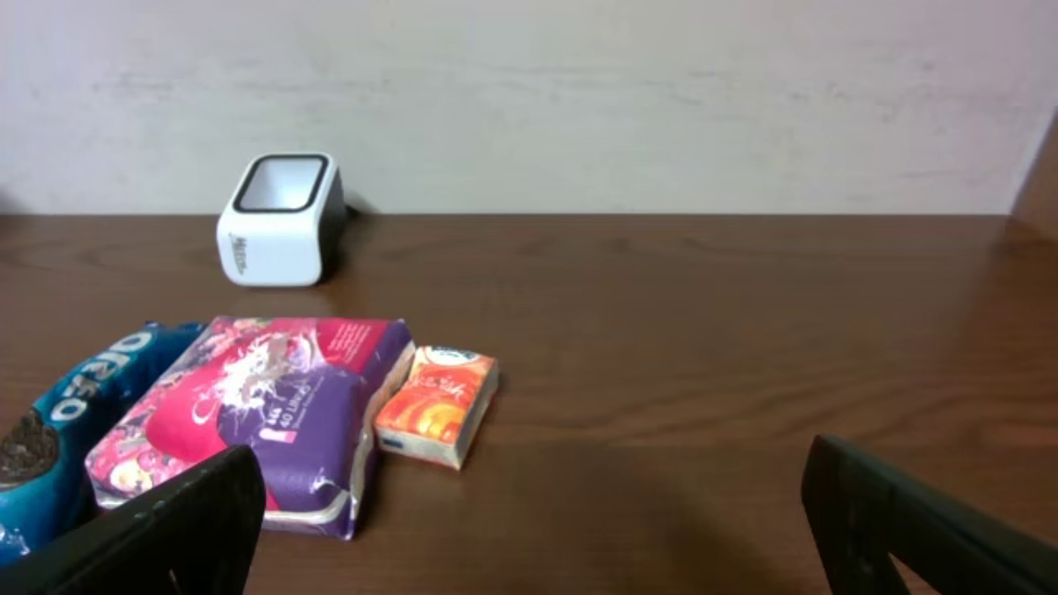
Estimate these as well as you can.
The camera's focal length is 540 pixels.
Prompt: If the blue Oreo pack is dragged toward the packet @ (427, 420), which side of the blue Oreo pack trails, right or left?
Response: left

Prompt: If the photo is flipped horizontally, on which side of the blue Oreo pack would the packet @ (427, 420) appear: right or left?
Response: left

